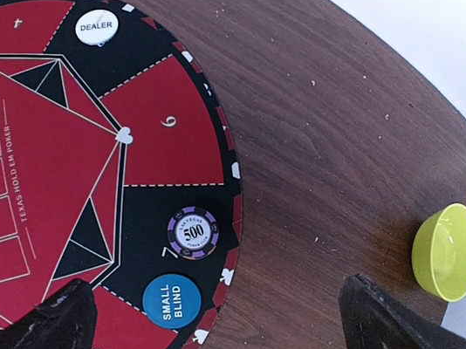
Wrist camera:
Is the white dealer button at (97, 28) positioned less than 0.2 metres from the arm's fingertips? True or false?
false
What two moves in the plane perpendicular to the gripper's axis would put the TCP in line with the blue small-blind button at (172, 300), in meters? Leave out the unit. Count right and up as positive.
(-0.036, -0.122)
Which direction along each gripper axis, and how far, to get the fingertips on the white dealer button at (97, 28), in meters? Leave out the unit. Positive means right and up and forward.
(-0.126, 0.083, 0.246)
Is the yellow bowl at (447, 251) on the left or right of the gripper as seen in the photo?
right
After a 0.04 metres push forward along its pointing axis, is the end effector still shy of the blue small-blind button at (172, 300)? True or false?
true
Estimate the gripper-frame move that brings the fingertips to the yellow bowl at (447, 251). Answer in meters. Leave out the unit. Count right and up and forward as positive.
(0.294, -0.153, 0.135)
